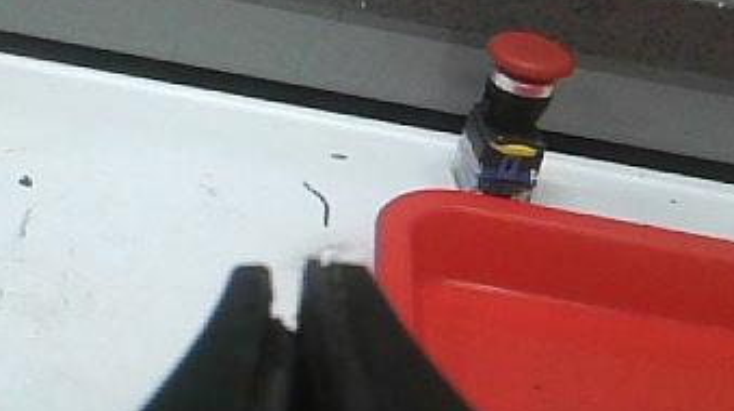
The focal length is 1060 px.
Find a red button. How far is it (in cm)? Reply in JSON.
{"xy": [527, 55], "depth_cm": 46.3}
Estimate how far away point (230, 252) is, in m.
0.426
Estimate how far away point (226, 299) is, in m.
0.114
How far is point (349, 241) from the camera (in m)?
0.449
